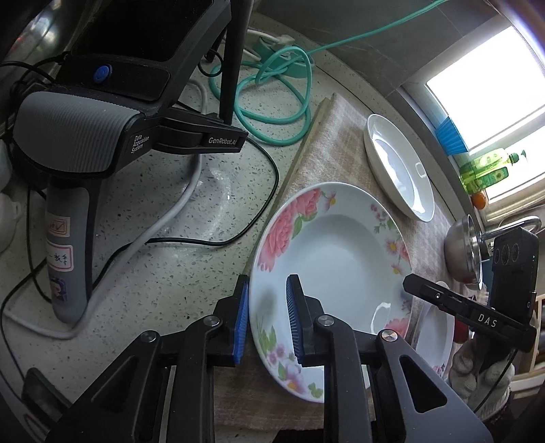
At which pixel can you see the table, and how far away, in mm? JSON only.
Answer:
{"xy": [187, 278], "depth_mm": 152}

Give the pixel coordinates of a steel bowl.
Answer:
(461, 252)

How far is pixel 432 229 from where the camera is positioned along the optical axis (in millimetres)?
304

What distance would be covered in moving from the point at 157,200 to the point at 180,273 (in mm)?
63

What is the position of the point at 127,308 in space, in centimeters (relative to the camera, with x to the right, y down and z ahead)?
(-10.7, 6.3, 12.4)

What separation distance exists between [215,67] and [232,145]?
184mm

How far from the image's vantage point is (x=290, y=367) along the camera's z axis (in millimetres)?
113

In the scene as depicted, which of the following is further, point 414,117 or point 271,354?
point 414,117

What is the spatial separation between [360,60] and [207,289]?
19.51 inches

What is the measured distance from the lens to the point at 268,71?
264 millimetres

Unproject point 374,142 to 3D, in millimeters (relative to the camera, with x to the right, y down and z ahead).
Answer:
(159, -127, 269)

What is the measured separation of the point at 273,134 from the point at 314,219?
13.0cm

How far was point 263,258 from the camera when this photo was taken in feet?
0.395

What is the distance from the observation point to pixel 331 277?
170 mm

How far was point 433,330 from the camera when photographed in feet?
0.749

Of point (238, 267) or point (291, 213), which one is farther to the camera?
point (238, 267)

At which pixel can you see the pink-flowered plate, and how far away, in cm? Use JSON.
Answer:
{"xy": [326, 269], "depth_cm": 17.0}

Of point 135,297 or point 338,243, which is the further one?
point 338,243

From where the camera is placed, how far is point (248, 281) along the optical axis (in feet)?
0.371

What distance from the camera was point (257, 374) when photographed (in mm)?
126
